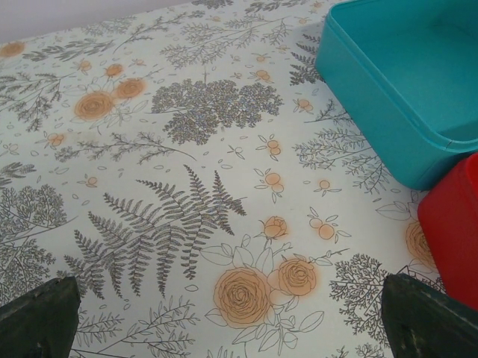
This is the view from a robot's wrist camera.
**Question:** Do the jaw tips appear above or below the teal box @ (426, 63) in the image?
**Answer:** Below.

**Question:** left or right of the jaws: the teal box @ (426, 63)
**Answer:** Right.

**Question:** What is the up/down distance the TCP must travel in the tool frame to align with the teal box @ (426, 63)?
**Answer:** Up by 3.9 centimeters.

